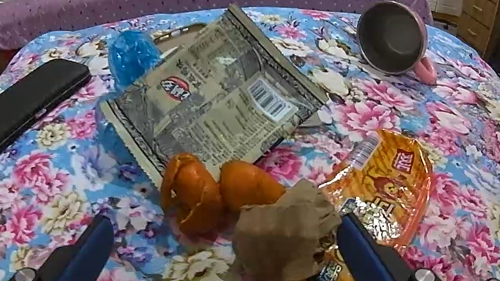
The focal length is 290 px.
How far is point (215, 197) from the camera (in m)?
0.148
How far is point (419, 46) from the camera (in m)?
0.243
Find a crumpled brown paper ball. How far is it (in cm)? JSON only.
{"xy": [286, 241], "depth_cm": 10.5}
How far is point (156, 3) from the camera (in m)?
0.878
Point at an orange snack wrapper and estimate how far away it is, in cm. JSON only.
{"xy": [387, 191], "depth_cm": 15.9}
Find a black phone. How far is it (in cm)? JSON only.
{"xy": [26, 106], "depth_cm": 23.7}
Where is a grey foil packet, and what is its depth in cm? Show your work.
Location: (218, 96)
Endpoints: (137, 162), (283, 54)
Size in pixels = √((283 − 137)² + (162 − 54)²) = 182 px
Actual size ≈ 12.5 cm
Depth = focal length × actual size / size in pixels = 290 × 12.5 / 182 = 19.9 cm
